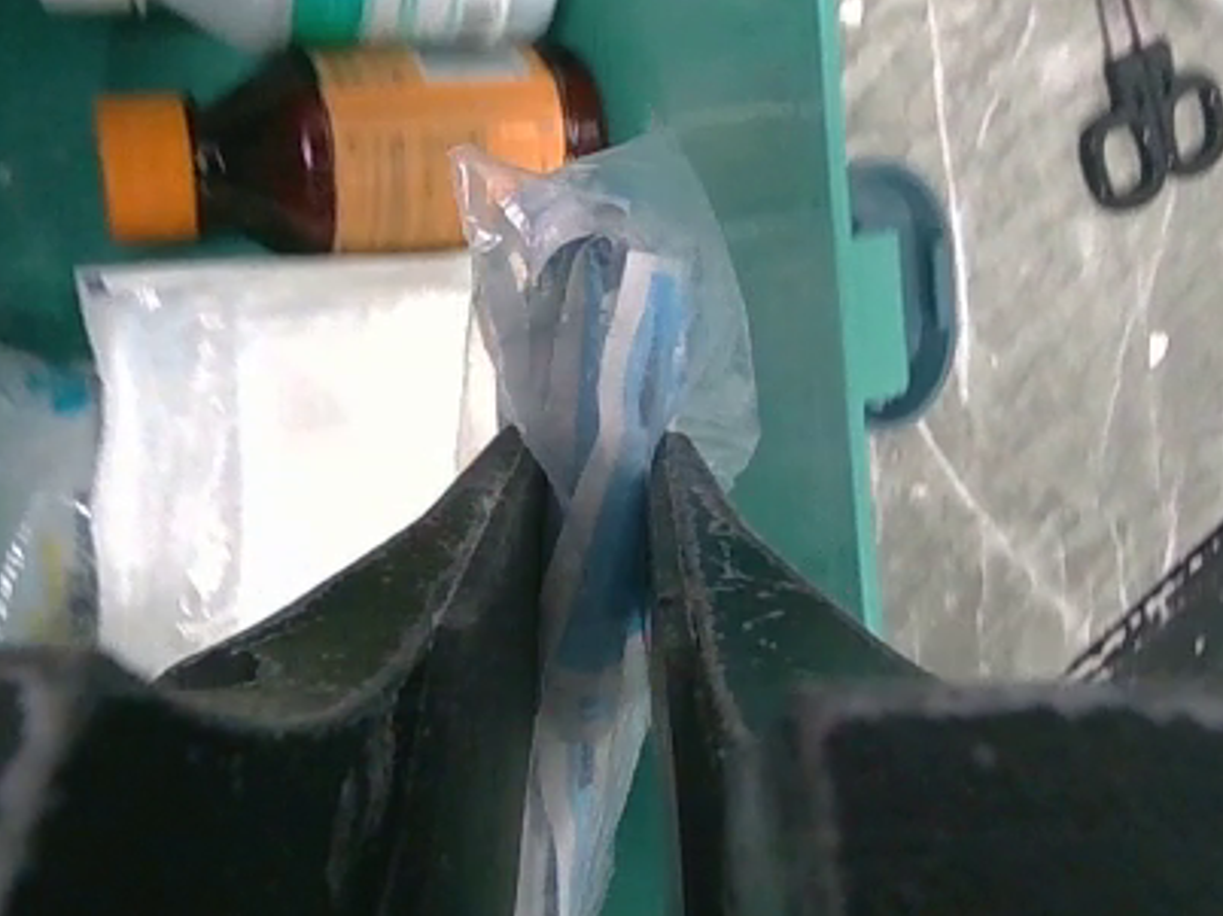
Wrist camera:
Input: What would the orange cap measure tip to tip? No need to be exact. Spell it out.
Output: One inch.
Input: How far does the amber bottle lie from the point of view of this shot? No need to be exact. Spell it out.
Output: Nine inches.
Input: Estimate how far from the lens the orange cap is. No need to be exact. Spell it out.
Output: Nine inches.
